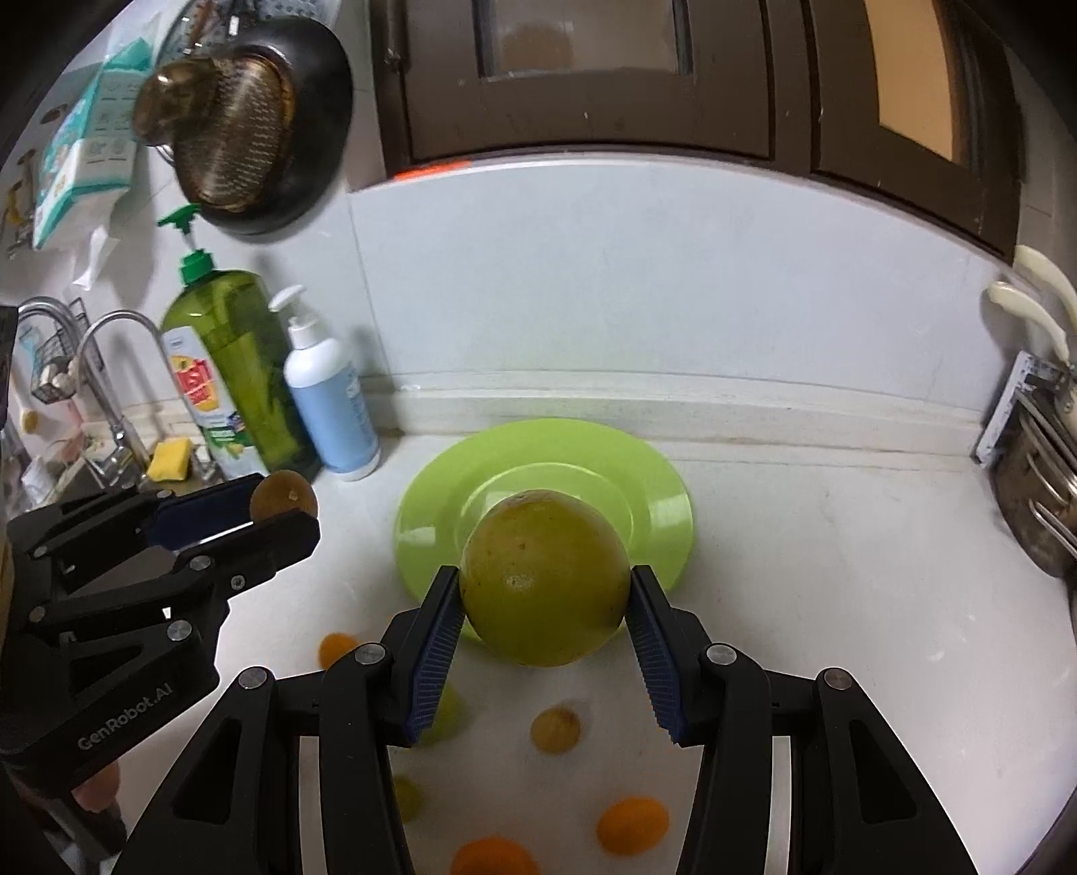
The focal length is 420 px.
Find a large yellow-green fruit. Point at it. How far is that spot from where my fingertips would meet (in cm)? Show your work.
Where the fingertips would meet: at (547, 578), depth ≈ 12.9 cm
Large yellow-green fruit: at (545, 578), depth ≈ 9.7 cm
Forward = object depth - fingertip depth = 9.7 - 12.9 = -3.2 cm
Right of the fingertips ≈ -0.1 cm
Down from the fingertips ≈ -0.9 cm
Total distance = √(forward² + right² + down²) = √((-3.2)² + (-0.1)² + (-0.9)²) = 3.3 cm
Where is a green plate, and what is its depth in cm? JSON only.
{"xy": [645, 471], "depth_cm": 33.1}
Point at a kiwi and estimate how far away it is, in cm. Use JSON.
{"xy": [283, 495], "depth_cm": 13.0}
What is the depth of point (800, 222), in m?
0.24
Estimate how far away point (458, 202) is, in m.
0.28
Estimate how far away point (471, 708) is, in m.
0.21
